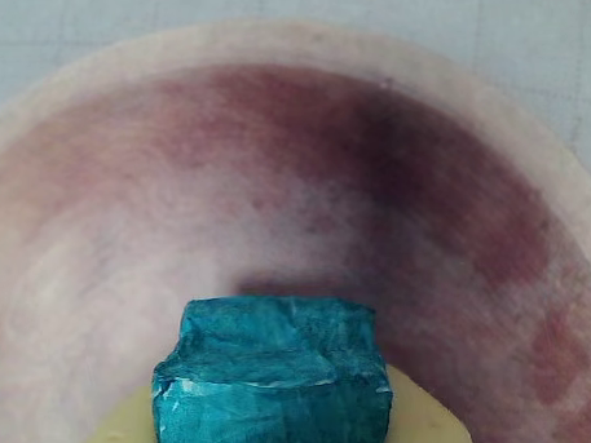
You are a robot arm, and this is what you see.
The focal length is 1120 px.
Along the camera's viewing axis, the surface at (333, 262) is 14.6 cm out.
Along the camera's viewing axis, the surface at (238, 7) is 15.4 cm out.
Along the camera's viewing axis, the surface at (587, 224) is 13.4 cm out.
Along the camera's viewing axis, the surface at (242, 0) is 15.4 cm out.
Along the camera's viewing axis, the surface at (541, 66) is 14.8 cm out.
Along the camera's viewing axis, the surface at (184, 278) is 14.9 cm out.
